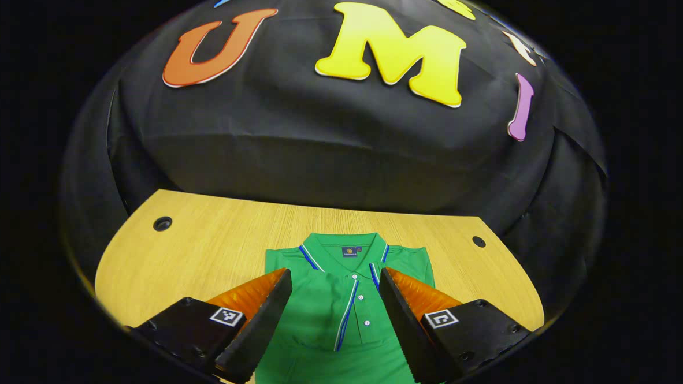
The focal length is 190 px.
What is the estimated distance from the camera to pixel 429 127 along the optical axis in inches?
13.90

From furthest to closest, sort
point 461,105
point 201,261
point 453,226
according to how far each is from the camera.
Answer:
point 453,226 → point 461,105 → point 201,261

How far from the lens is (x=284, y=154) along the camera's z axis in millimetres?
366

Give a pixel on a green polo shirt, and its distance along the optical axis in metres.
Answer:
(343, 312), 0.205 metres

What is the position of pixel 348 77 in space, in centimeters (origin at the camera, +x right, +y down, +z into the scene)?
(1.3, -25.7, 29.7)

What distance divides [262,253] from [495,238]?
637mm

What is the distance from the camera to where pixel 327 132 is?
0.352m

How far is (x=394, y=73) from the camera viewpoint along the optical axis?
0.292m

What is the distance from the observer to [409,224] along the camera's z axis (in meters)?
0.433

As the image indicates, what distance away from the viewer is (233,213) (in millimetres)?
356

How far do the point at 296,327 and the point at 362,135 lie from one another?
0.391 meters

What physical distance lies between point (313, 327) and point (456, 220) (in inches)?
19.79

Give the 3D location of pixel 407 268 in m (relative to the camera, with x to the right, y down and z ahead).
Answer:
(0.117, 0.154, 0.287)

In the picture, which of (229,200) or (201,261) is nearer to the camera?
(201,261)

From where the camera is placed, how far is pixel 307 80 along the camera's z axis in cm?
29.5

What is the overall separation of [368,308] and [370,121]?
373 millimetres

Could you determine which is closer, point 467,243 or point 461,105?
point 461,105

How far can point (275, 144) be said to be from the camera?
1.156 ft

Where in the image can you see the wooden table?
[204, 248]
